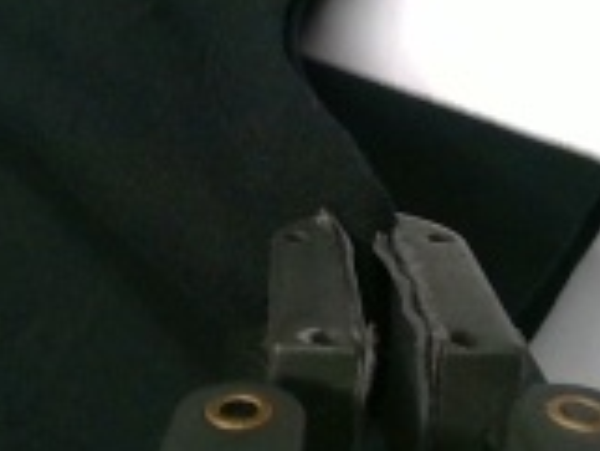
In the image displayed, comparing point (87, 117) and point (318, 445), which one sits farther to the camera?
point (87, 117)

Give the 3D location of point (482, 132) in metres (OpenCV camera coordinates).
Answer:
(0.037, -0.019, 0.168)

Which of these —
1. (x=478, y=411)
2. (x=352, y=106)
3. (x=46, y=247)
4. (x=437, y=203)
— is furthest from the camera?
(x=46, y=247)

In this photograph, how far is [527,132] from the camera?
0.165 metres

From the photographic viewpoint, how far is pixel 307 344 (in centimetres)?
7.8

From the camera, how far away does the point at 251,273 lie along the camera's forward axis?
171 mm

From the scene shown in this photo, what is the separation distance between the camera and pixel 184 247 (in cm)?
18.4

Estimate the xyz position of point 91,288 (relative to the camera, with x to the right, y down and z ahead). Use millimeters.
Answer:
(-50, 15, 195)

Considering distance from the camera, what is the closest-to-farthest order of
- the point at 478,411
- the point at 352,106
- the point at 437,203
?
the point at 478,411 < the point at 437,203 < the point at 352,106

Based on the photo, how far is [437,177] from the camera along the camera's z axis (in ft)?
0.548

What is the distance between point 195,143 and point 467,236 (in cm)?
7.2

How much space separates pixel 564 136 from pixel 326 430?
0.342 ft

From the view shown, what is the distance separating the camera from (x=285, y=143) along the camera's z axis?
181 millimetres

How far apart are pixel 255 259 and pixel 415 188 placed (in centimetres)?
3.7

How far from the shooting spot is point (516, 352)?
76 mm

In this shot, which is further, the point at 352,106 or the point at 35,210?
the point at 35,210

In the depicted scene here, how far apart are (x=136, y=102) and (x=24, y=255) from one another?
49 millimetres

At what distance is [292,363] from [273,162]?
107 millimetres

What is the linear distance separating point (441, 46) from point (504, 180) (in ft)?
0.133

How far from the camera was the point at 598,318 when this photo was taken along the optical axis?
14.4 cm

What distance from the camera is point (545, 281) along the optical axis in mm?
141

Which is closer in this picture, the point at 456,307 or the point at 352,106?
the point at 456,307

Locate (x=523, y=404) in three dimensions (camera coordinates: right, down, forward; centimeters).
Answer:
(1.9, 1.6, 7.1)
